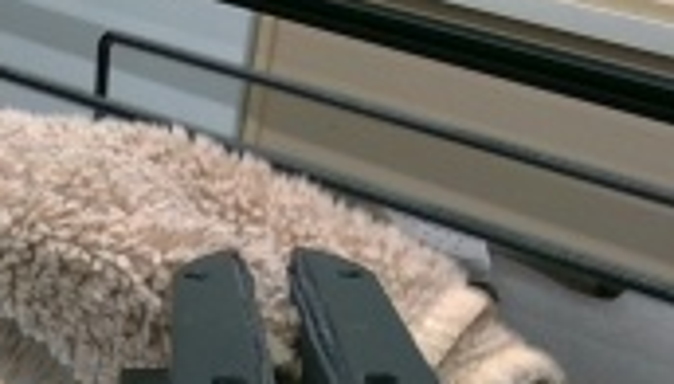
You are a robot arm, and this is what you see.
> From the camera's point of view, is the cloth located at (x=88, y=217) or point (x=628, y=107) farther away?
point (x=628, y=107)
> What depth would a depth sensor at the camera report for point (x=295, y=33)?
1478 millimetres
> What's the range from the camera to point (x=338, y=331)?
86 millimetres
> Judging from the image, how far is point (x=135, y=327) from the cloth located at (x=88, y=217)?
20 millimetres
